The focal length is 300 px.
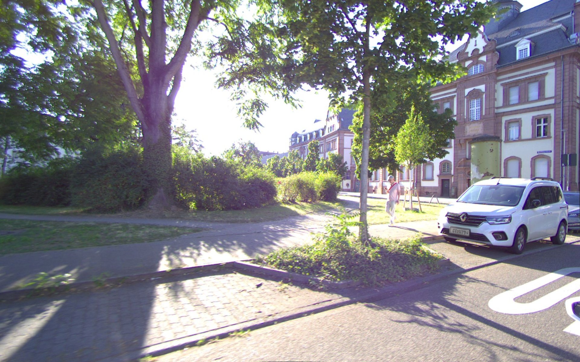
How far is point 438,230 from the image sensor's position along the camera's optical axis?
25.9 ft

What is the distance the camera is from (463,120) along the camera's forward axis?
38636mm

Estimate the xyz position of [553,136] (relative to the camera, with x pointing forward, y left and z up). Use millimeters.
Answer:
(31372, -27545, 4726)

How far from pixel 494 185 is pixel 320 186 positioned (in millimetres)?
13219

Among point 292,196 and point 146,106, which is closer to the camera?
point 146,106

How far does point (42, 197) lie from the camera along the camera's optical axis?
48.8 ft

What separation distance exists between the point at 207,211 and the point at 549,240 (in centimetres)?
1065

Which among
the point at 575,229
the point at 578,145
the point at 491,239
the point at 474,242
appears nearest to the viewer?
the point at 491,239

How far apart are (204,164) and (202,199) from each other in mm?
1638

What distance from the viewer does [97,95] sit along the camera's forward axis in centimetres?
1171

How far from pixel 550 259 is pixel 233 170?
11108 mm

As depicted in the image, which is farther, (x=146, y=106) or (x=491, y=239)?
(x=146, y=106)

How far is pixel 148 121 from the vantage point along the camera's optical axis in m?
11.4

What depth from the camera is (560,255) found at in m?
6.62

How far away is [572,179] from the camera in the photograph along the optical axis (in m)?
31.1

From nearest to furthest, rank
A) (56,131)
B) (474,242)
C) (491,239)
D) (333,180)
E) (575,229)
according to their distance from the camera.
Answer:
(491,239)
(474,242)
(575,229)
(56,131)
(333,180)

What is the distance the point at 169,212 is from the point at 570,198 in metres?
15.1

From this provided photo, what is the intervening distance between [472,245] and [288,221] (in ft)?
17.2

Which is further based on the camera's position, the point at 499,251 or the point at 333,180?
the point at 333,180

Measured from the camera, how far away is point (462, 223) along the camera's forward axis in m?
7.32

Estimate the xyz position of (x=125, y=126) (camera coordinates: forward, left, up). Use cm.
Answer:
(1299, 729, 239)

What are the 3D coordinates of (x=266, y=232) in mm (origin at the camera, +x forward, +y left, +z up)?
(7907, 685, -1256)

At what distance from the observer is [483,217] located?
7090 millimetres
